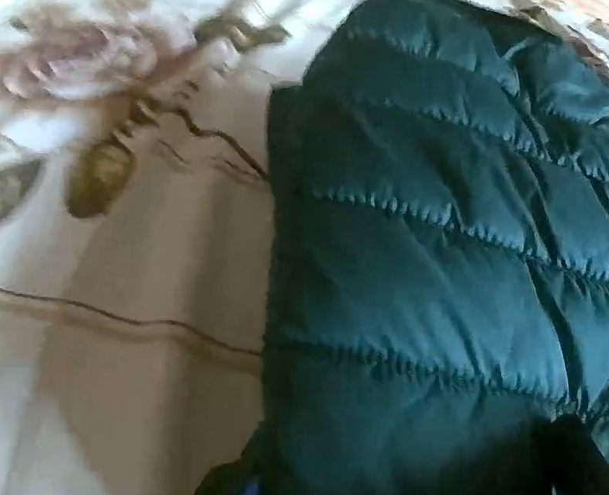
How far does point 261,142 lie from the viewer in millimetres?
267

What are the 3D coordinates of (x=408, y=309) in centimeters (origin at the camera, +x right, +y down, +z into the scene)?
(2.4, 1.4, 10.9)

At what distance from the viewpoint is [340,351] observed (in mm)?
107

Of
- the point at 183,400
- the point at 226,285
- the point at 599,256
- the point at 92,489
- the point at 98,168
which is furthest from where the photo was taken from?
the point at 98,168

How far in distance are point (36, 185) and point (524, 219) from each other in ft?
0.758

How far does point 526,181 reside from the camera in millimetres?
130

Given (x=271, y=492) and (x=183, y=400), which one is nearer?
(x=271, y=492)

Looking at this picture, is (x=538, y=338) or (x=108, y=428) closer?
(x=538, y=338)

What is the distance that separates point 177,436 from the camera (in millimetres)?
161

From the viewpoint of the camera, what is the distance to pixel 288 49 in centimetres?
33.6

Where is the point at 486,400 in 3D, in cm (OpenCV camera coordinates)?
(4.2, 3.6, 10.2)

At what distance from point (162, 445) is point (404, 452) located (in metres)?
0.100

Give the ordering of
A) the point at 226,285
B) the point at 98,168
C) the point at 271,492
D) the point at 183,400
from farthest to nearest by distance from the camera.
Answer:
the point at 98,168 → the point at 226,285 → the point at 183,400 → the point at 271,492

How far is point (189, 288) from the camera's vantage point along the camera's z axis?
0.657ft

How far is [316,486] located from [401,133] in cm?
9.9

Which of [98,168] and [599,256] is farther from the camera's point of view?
[98,168]

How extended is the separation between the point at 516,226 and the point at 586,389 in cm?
4.9

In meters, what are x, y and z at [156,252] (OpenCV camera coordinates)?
(-0.067, 0.001, 0.209)

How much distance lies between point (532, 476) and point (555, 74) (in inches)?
6.10

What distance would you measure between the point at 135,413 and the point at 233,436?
0.126 feet

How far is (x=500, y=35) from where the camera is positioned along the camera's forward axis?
17.6 cm

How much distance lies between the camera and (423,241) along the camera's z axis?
0.119 metres

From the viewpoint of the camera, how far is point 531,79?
16.5cm
